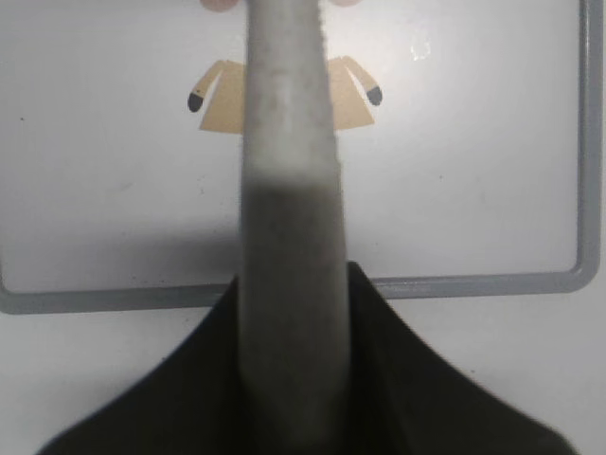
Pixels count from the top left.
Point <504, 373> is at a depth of 7.1 inches.
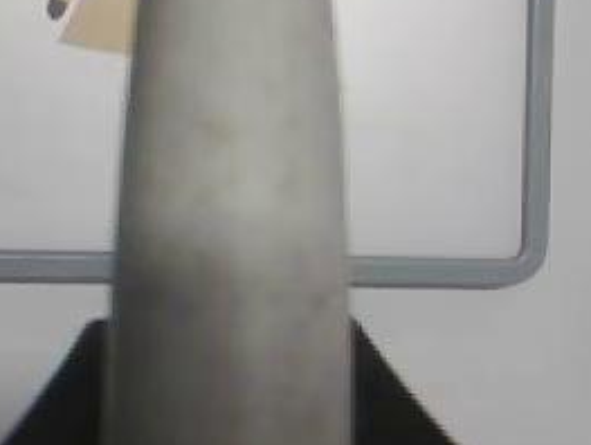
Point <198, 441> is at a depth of 3.4 inches.
